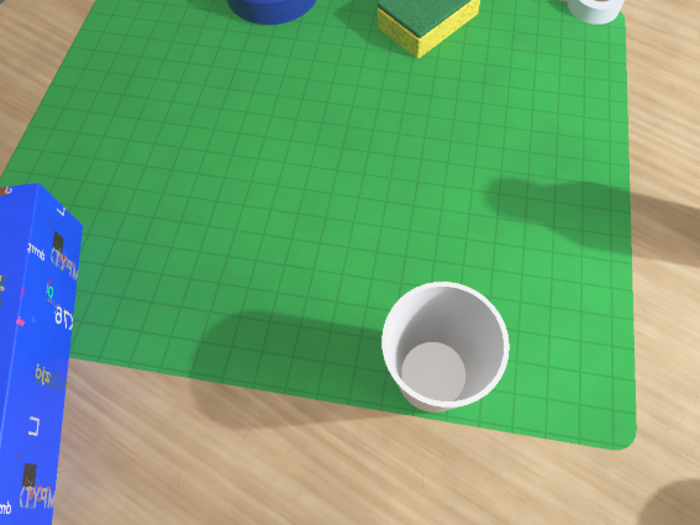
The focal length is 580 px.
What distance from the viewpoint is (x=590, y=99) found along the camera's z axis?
517 mm

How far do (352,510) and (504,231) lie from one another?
237 mm

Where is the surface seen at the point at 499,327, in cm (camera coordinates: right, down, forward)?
(9.0, 3.9, 34.8)

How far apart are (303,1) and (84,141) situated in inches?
9.40

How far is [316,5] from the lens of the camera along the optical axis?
577 mm

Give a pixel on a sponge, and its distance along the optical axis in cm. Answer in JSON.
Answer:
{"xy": [429, 8], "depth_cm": 52.5}

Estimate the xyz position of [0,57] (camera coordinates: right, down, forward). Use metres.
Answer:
(-0.331, -0.196, 0.567)

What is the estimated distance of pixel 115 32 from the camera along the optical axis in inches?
22.56

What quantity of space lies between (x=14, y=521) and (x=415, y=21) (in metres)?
0.476

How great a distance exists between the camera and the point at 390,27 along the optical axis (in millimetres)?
541

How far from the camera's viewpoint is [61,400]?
43.1 cm

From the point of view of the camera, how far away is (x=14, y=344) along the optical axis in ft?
1.252

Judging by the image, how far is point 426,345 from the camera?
17.06 inches

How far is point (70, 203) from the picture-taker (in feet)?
1.640
